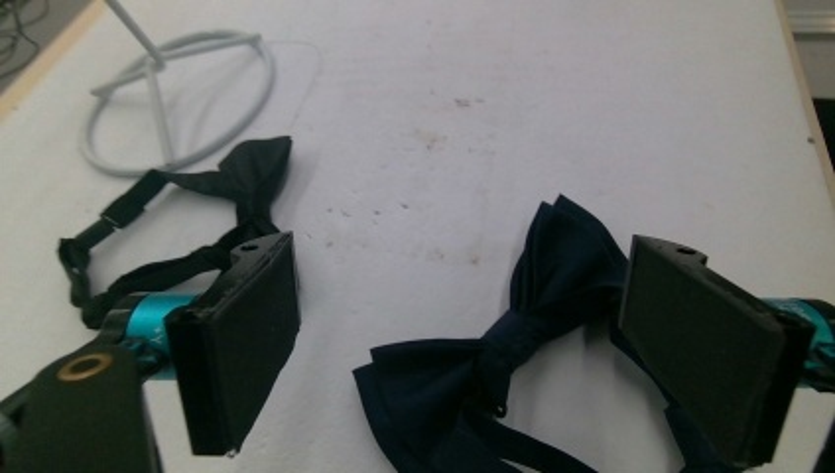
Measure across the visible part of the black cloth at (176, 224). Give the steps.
Physical size ≈ 11.8 cm
Edges: (68, 275), (284, 175)
Size in the image = √((284 − 68)² + (275 − 175)²) = 238 px
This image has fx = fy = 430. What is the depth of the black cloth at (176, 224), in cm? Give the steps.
Depth = focal length × physical size ÷ size in the image = 430 × 11.8 ÷ 238 = 21.3 cm
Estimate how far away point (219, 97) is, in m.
0.283
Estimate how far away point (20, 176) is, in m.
0.277
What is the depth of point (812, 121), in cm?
19.5
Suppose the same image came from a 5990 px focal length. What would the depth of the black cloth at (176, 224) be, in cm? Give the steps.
Depth = focal length × physical size ÷ size in the image = 5990 × 11.8 ÷ 238 = 297.0 cm
